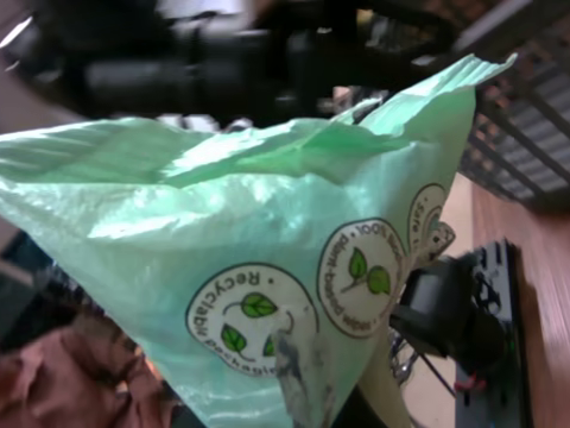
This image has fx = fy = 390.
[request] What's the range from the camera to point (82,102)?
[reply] ~22.9 cm
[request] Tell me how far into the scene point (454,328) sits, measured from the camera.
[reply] ~34.3 cm
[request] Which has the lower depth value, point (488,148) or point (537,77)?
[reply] point (537,77)
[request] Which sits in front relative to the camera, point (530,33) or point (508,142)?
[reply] point (530,33)
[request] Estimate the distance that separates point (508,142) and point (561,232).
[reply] ~14.7 cm
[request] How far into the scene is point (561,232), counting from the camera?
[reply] ~45.9 cm
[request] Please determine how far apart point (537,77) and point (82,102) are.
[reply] ~35.4 cm
